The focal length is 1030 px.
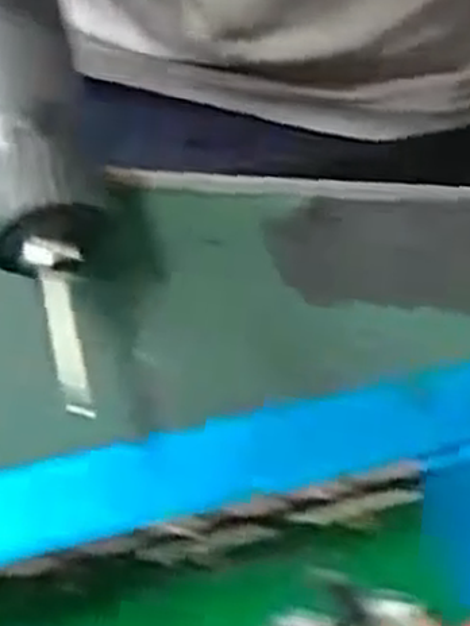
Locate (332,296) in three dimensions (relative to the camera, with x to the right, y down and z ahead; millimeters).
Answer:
(26, -5, 281)

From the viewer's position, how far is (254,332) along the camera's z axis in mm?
274

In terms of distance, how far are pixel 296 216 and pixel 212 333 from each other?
0.043 metres

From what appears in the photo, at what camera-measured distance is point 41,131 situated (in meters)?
0.249

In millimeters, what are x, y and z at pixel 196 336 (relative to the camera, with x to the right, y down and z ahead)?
(-10, 6, 268)

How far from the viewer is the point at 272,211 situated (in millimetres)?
285

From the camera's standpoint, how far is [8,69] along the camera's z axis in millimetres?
255

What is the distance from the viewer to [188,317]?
0.270 meters

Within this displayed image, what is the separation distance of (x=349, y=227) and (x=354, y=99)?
156 mm

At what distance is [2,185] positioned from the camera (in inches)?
9.61

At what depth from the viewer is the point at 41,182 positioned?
24.4 centimetres

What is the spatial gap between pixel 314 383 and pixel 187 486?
43 mm

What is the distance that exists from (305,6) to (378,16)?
2.9cm

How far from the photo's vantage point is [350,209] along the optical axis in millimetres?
288

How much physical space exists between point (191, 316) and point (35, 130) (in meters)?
0.063

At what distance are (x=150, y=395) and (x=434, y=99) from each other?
22.2cm

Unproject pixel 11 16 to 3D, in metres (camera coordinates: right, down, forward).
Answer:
(-0.059, -0.079, 0.263)

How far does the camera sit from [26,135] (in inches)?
9.75
